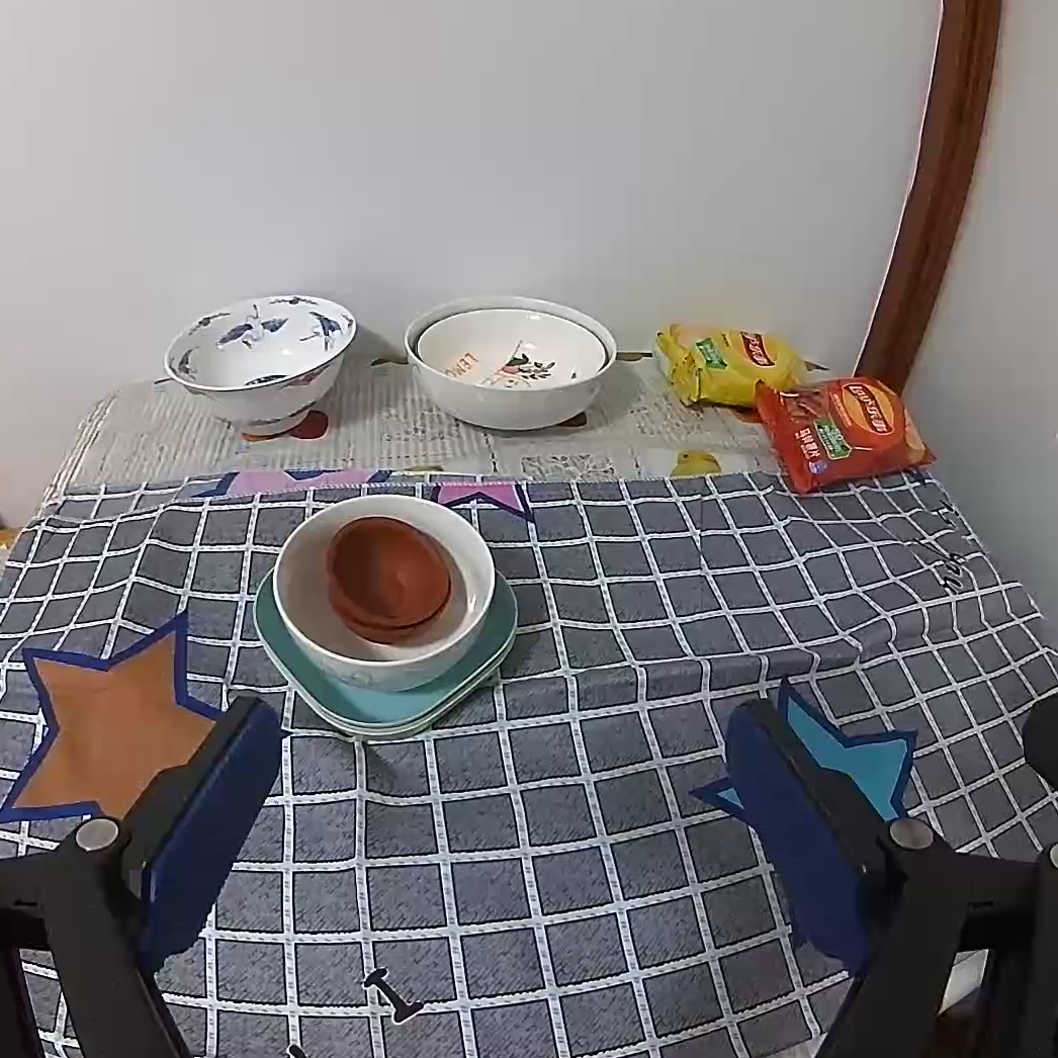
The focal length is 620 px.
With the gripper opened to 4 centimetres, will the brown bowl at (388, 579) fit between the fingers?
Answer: no
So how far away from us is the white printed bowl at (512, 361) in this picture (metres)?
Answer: roughly 0.630 metres
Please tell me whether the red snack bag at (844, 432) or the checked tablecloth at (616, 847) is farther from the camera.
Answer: the red snack bag
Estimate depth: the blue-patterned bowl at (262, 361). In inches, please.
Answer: roughly 23.1 inches
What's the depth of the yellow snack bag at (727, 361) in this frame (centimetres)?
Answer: roughly 59.9 centimetres
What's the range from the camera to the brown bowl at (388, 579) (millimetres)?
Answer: roughly 359 millimetres
